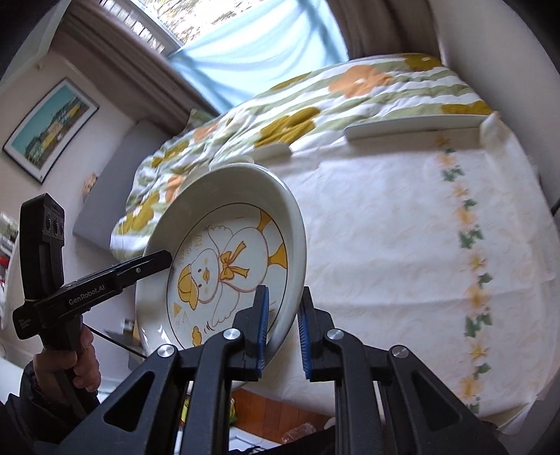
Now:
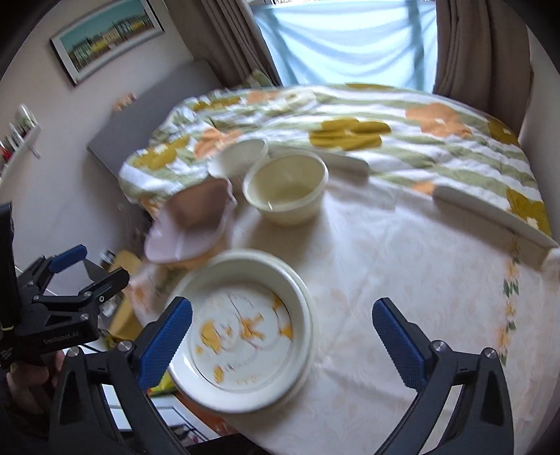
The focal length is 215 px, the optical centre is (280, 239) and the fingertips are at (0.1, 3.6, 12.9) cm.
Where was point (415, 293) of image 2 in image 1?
[355, 216]
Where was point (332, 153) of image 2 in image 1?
[260, 149]
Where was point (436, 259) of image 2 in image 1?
[366, 184]
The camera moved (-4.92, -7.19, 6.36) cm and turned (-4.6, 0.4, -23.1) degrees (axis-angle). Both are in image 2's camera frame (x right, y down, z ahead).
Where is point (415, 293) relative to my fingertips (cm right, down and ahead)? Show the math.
Same point in image 1: (355, 216)
Lens distortion: too large to triangulate
Estimated depth ≈ 20.4 cm
Right of the camera ≈ 15.3 cm
Down from the camera ≈ 6.2 cm
From the fingertips = (right, down, depth) - fingertips = (15.3, 6.2, 20.4) - (0.1, 3.6, 12.9) = (15.2, 2.6, 7.5) cm
Would the fingertips close on that exact spot? no
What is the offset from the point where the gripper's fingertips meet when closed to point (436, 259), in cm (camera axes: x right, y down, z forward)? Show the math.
Same point in image 1: (366, 184)
Lens distortion: too large to triangulate
Estimated depth ≈ 21.4 cm
Right of the camera ≈ 19.4 cm
Down from the camera ≈ 2.5 cm
From the fingertips = (right, down, depth) - fingertips = (19.4, 2.5, 21.4) - (0.1, 3.6, 12.9) = (19.3, -1.1, 8.5) cm
Would the fingertips close on that exact spot? no
